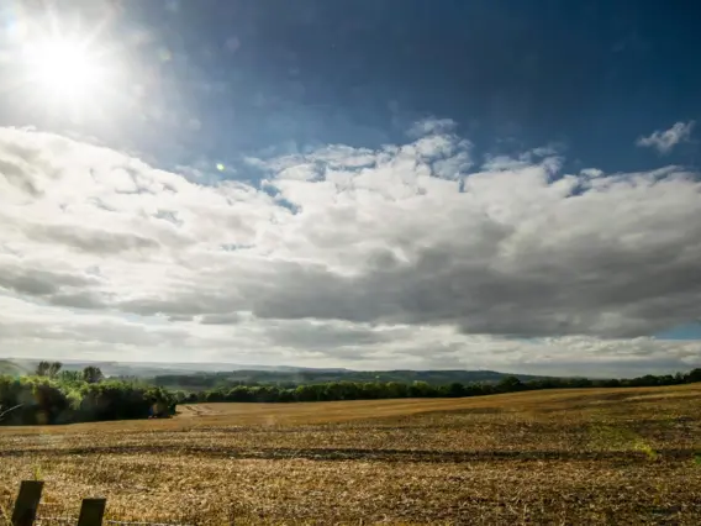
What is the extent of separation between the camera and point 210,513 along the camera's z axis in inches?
824

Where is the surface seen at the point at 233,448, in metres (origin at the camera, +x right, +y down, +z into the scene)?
(-9.94, 15.90, 46.26)

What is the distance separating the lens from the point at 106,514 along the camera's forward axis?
1882cm

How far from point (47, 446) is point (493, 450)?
133 ft

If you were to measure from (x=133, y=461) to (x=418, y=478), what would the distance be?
21551 mm

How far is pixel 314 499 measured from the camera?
23752mm

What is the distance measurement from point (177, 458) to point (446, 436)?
23438 millimetres

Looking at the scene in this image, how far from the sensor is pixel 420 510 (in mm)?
21441

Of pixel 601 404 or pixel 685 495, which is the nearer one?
pixel 685 495

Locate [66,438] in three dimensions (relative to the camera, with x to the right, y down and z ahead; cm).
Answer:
(-3109, 1928, 5973)

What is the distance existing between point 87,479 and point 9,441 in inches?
1321

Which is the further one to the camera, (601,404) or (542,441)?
(601,404)

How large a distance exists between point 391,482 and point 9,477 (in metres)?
22.1

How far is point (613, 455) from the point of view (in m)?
34.2

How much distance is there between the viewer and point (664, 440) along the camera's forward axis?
131 ft

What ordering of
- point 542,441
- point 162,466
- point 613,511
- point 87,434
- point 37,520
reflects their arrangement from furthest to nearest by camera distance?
point 87,434
point 542,441
point 162,466
point 613,511
point 37,520

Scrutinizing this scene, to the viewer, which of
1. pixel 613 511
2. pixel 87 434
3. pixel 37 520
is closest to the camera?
pixel 37 520

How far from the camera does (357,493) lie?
25.2 m

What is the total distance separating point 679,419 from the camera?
49.9 m

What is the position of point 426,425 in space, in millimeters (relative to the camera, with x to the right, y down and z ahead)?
(8414, 17962, 59185)

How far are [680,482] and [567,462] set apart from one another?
7.87 meters

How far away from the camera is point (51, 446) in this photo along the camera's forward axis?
51.1m
